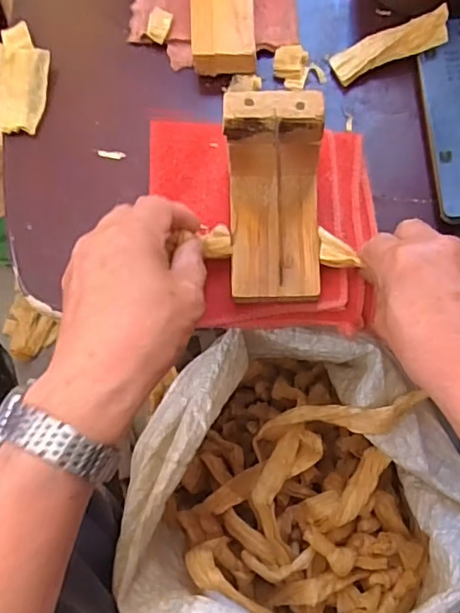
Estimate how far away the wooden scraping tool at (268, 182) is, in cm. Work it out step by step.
Edges: (273, 90), (273, 300)
Actual size across the view ≈ 13.3 cm
Size in the image = 300 − 90 = 210 px
Focal length ≈ 540 px
Distance from the camera = focal length × actual size ÷ size in the image = 540 × 13.3 ÷ 210 = 34.2 cm
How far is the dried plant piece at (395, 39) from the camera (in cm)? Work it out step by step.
Edges: (330, 69), (448, 17)
Actual size across the view ≈ 9.7 cm
Size in the image = √((448 − 330)² + (69 − 17)²) = 129 px
Distance from the camera = focal length × actual size ÷ size in the image = 540 × 9.7 ÷ 129 = 40.6 cm
